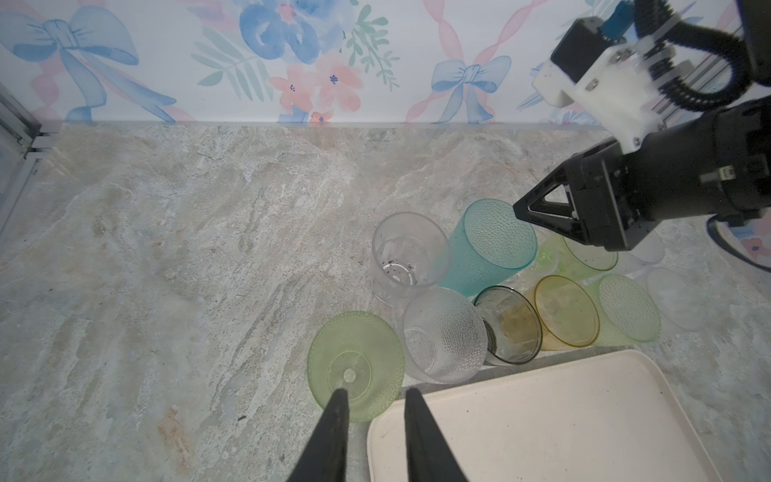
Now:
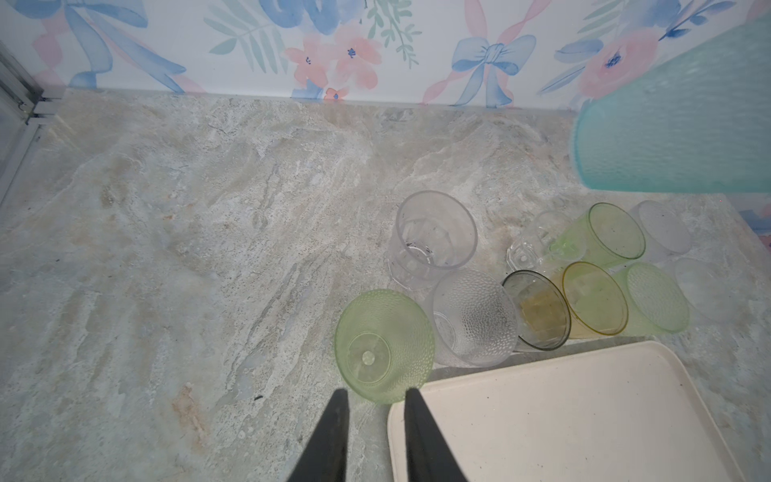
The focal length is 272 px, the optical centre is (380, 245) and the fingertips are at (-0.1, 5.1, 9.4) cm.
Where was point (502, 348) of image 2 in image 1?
[472, 364]
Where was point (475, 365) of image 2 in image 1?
[444, 382]
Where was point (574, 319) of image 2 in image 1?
[546, 333]
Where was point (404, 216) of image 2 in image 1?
[382, 236]
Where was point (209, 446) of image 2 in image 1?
[193, 468]
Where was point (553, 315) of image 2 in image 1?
[528, 328]
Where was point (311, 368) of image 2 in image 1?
[293, 387]
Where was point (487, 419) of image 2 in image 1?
[467, 433]
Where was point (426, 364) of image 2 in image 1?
[397, 382]
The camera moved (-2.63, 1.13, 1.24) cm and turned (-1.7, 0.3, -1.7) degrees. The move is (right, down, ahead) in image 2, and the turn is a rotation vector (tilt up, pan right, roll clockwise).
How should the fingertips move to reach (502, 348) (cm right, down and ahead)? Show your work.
Match in image 1: (472, 364)
Lens distortion: small
Without the rotation = (472, 364) rotated by (1.7, -0.3, 1.7) degrees = (466, 357)
Parallax in x = 466 - 502 = -36 px
Pixels from centre = 466 - 380 = 86 px
Depth = (focal length · move right - pixels from centre · move ahead) / parallax = (272 · (-2.63) - 86 · 1.24) / (-36) = (-715.36 - 106.64) / (-36) = -822 / (-36) = 22.8 cm
Right of the camera ≈ 10.3 cm
Down from the camera ≈ 8.1 cm
Offset = (right, down, depth) - fingertips = (10.3, 8.1, 22.8) - (-0.1, 5.1, 9.4) = (10.4, 3.0, 13.4) cm
Would the fingertips close on that exact spot? no
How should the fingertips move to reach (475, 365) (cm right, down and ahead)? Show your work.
Match in image 1: (444, 382)
Lens distortion: small
Without the rotation = (444, 382) rotated by (1.7, -0.3, 1.7) degrees = (438, 374)
Parallax in x = 438 - 475 = -37 px
Pixels from centre = 438 - 380 = 58 px
Depth = (focal length · move right - pixels from centre · move ahead) / parallax = (272 · (-2.63) - 58 · 1.24) / (-37) = (-715.36 - 71.92) / (-37) = -787.28 / (-37) = 21.3 cm
Right of the camera ≈ 7.5 cm
Down from the camera ≈ 8.7 cm
Offset = (right, down, depth) - fingertips = (7.5, 8.7, 21.3) - (-0.1, 5.1, 9.4) = (7.6, 3.6, 11.9) cm
Would the fingertips close on that exact spot? no
